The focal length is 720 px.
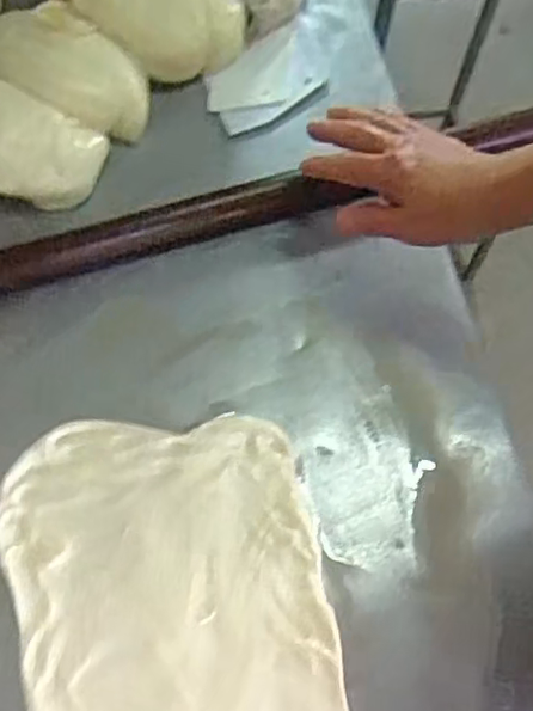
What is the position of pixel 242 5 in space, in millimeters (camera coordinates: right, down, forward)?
(-32, -348, 862)

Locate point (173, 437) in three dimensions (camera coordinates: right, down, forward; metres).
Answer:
(-0.082, 0.076, 0.629)

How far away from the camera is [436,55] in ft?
6.028

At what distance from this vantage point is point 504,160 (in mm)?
585

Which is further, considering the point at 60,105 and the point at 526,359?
the point at 526,359

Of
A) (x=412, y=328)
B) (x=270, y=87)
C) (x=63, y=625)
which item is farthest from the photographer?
(x=270, y=87)

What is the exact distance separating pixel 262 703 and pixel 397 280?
419mm

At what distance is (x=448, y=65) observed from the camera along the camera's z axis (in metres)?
1.859

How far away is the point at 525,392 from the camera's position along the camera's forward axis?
6.335 ft

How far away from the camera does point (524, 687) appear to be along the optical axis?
1.829 ft

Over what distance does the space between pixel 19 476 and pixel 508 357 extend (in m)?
1.547

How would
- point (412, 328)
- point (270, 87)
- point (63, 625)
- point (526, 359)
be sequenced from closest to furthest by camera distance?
point (63, 625), point (412, 328), point (270, 87), point (526, 359)

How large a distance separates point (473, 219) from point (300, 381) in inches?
7.57

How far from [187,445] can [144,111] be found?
0.364 meters

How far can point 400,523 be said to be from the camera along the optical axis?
609mm

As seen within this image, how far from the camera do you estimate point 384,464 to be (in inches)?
24.93

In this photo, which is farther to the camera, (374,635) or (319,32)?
(319,32)

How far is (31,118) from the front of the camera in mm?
738

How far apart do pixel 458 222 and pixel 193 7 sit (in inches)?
16.19

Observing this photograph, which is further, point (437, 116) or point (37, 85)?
point (437, 116)

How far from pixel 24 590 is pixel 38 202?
1.276ft

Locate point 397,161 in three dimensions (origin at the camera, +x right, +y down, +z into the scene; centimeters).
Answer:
(9.9, -14.0, 62.6)

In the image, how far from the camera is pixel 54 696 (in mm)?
512
